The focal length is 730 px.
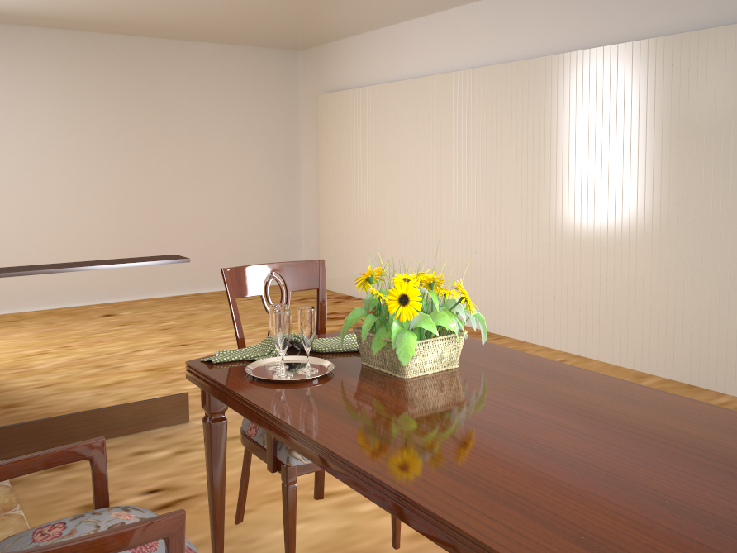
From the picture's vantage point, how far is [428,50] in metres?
5.84

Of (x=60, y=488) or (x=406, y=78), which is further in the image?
(x=406, y=78)

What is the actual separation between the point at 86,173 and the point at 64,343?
195cm

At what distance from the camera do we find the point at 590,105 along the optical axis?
14.9 feet

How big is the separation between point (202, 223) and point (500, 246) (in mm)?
3194

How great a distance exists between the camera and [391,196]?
6.33 meters

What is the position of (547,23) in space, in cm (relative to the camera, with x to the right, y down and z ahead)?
(120, -170, 482)

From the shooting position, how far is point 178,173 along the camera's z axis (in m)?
6.94

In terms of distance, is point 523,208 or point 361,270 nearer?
point 523,208

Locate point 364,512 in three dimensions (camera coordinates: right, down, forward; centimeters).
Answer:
(-1, 84, 268)

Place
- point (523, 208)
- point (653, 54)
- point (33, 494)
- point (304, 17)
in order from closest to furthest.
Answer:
point (33, 494) → point (653, 54) → point (523, 208) → point (304, 17)

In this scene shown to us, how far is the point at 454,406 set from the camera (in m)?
1.45

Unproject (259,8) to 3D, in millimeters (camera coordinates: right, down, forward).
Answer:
(-843, -2061, 5466)

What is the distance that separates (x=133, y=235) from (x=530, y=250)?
12.3 ft

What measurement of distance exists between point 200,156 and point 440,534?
6462mm

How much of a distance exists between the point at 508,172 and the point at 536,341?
47.0 inches

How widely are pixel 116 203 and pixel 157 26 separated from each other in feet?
5.45

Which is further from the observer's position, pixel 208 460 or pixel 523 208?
pixel 523 208

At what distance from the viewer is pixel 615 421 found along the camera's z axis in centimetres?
137

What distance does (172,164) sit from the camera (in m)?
6.90

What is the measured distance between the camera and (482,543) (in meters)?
0.94

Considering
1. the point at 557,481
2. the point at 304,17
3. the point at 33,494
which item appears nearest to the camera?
the point at 557,481

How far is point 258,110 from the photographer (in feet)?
24.1
